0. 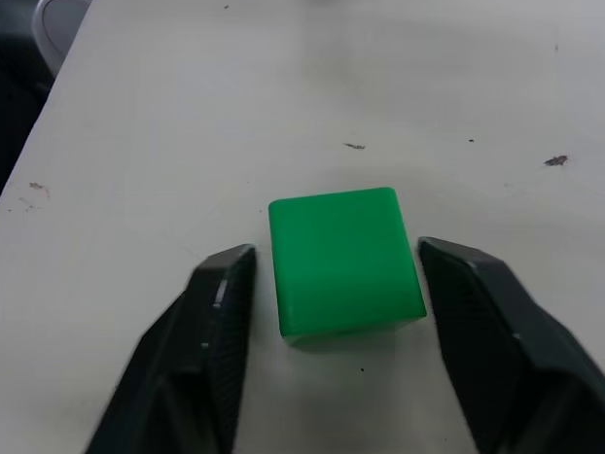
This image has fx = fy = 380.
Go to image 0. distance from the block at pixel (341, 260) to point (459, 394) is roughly 3.9 cm
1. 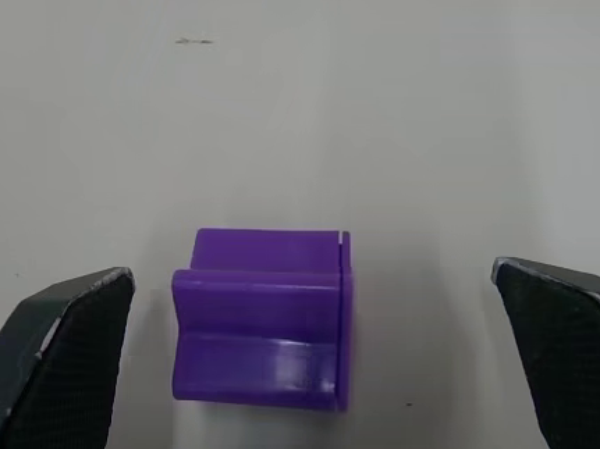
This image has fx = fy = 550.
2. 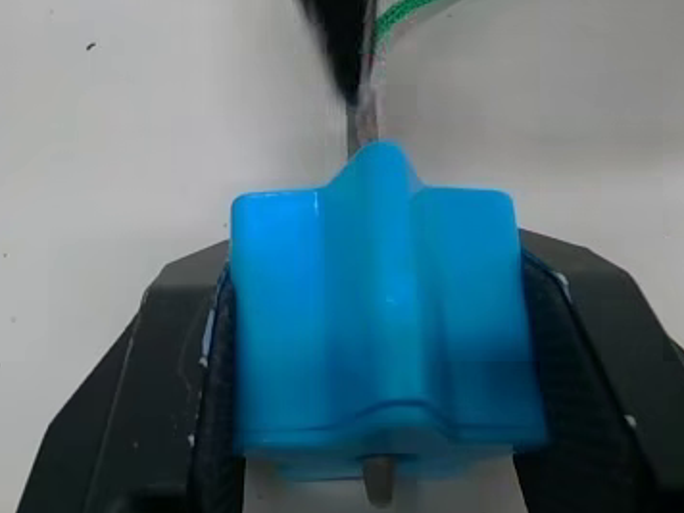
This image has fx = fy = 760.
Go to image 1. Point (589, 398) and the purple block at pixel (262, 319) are 4.9 cm apart.
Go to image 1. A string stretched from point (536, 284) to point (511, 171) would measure 5.1 cm.
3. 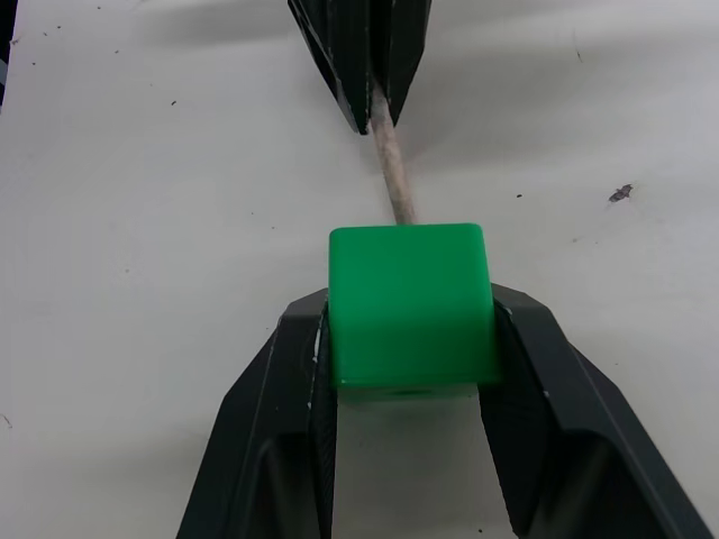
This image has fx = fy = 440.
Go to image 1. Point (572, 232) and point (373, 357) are 5.4 cm apart.
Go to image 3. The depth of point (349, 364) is 7.2 cm.
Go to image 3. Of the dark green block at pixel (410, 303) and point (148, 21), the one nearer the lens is the dark green block at pixel (410, 303).
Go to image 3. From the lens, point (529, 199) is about 11.1 cm away.
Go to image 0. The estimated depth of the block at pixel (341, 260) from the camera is 8.3 cm.
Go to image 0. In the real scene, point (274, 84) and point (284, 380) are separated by 9.2 cm, point to point.
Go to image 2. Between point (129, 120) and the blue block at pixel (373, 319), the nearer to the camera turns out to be the blue block at pixel (373, 319).
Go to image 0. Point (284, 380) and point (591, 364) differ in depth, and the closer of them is point (591, 364).
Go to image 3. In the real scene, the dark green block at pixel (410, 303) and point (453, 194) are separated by 4.6 cm, point to point.
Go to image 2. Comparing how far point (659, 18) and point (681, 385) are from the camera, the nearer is point (681, 385).
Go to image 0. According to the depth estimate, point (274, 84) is 12.6 cm from the camera.
